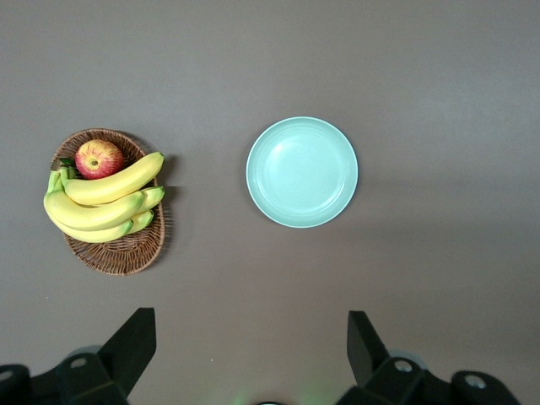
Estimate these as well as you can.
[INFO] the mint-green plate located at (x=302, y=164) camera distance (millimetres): 600
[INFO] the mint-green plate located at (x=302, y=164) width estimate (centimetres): 20
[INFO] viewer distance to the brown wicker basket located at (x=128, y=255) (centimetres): 65
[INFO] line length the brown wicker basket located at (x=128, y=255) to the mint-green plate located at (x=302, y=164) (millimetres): 384
